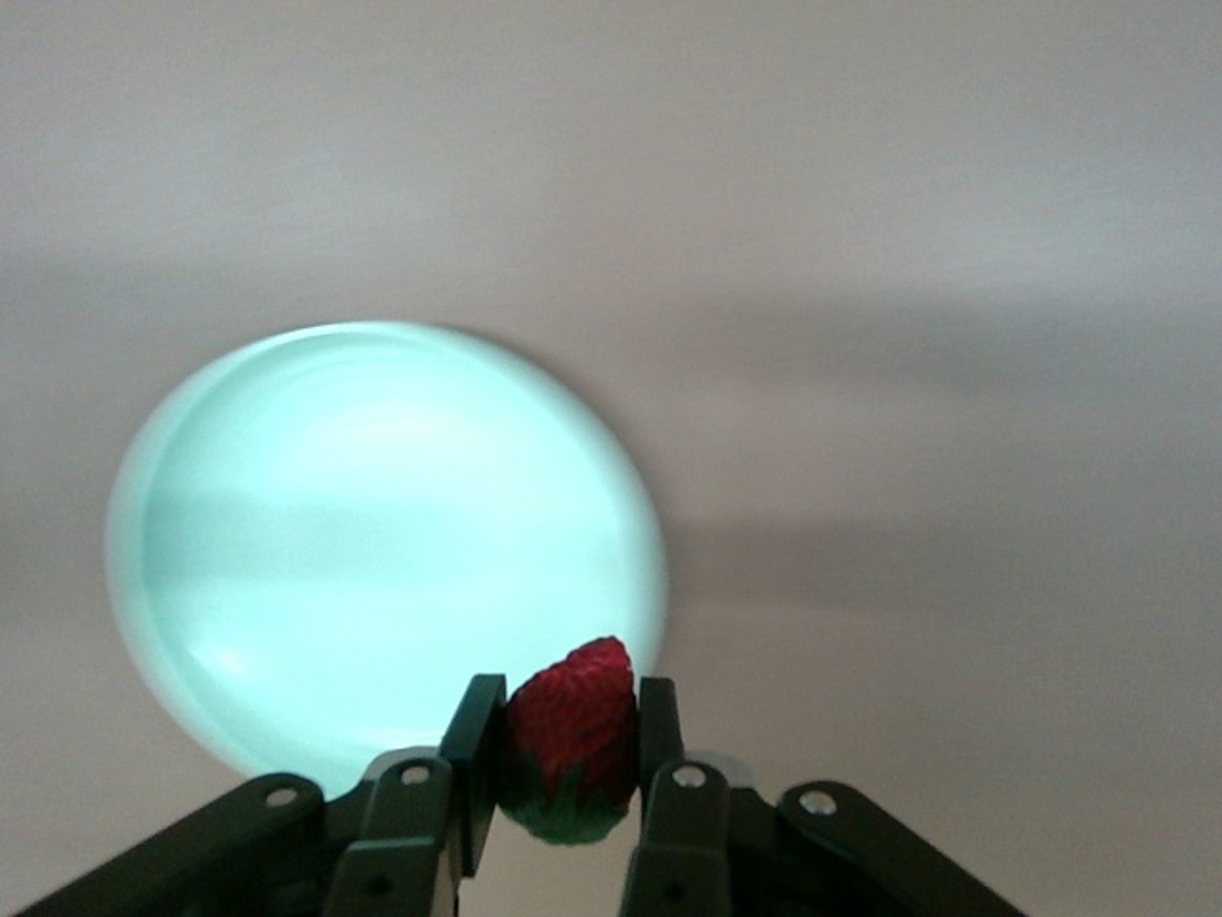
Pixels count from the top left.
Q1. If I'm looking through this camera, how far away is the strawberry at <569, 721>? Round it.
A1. 14 cm

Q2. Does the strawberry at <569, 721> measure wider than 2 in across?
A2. no

